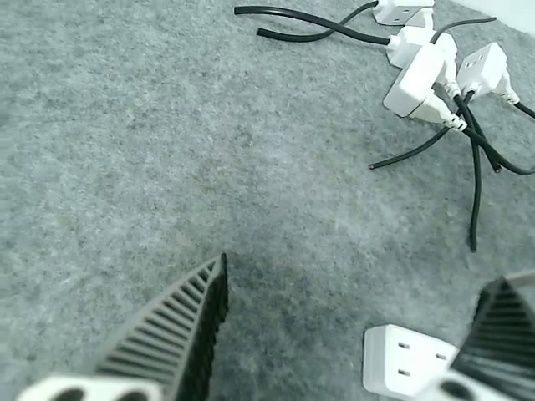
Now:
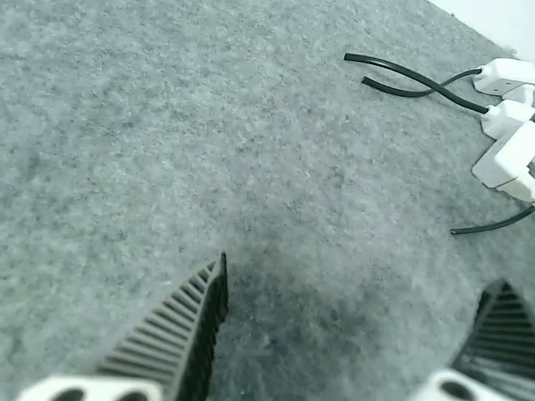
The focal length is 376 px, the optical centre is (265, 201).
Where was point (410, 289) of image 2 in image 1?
[333, 231]
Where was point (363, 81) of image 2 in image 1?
[258, 33]
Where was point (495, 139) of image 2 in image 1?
[401, 68]
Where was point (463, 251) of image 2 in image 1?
[384, 184]
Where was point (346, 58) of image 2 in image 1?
[236, 12]
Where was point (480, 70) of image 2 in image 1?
[376, 2]
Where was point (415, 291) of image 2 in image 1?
[340, 232]
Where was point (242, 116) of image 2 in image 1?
[128, 92]
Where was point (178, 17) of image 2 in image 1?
[38, 0]
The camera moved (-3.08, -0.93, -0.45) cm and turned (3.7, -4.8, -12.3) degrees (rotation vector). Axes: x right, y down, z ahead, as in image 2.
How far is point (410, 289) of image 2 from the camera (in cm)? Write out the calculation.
In image 1: (333, 231)
Lens distortion: small
With the camera's turn undone = (333, 231) rotated by (-3.7, 4.8, 12.3) degrees = (356, 274)
Disparity in x = 356 − 410 = -54 px
Pixels from centre = 356 − 265 = 91 px
Depth = (focal length × move right − pixels from centre × move ahead) / disparity = (376 × (-3.08) − 91 × (-0.45)) / (-54) = (-1158.08 − (-40.95)) / (-54) = -1117.13 / (-54) = 20.7 cm
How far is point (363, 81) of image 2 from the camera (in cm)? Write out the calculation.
In image 1: (258, 33)
Lens distortion: small
With the camera's turn undone = (258, 33) rotated by (-3.7, 4.8, 12.3) degrees = (322, 66)
Disparity in x = 322 − 363 = -41 px
Pixels from centre = 322 − 265 = 57 px
Depth = (focal length × move right − pixels from centre × move ahead) / disparity = (376 × (-3.08) − 57 × (-0.45)) / (-41) = (-1158.08 − (-25.65)) / (-41) = -1132.43 / (-41) = 27.6 cm
